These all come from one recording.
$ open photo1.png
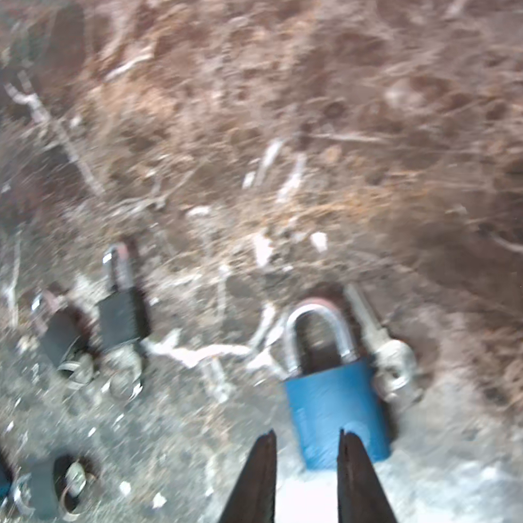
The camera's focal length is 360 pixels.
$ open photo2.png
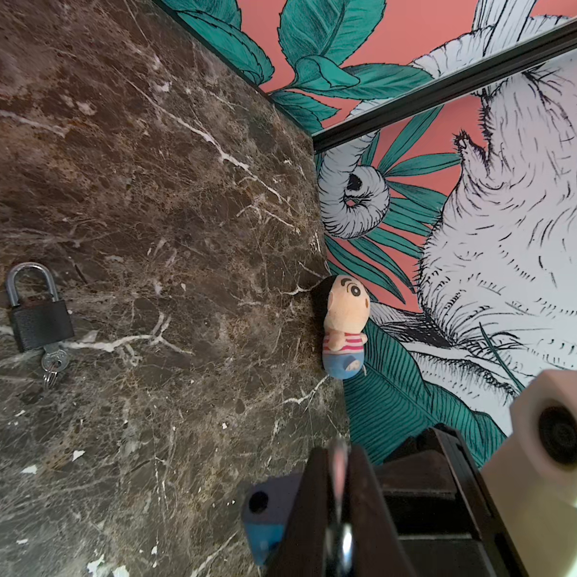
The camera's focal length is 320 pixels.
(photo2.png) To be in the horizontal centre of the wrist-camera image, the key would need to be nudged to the right.
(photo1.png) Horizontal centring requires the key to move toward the left.
